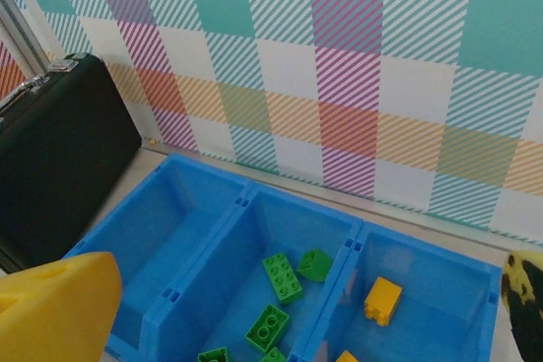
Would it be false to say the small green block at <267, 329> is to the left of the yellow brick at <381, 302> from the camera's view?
no
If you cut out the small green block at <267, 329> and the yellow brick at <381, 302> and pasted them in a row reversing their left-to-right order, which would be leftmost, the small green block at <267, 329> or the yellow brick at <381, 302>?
the yellow brick
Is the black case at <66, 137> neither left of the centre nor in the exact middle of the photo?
no
